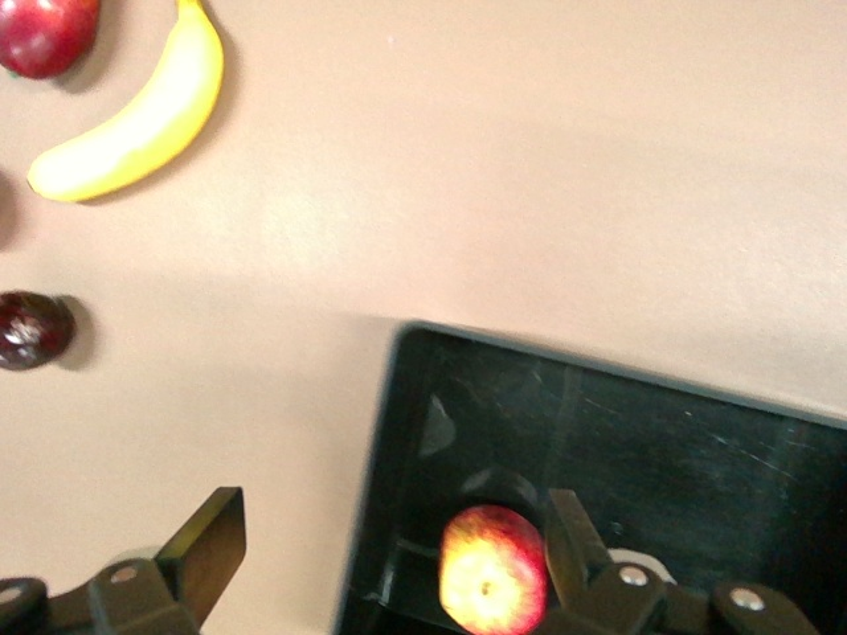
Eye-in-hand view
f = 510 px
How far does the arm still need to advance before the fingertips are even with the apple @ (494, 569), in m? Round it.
About 0.13m.

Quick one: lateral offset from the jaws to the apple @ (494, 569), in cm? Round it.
Right by 5cm.

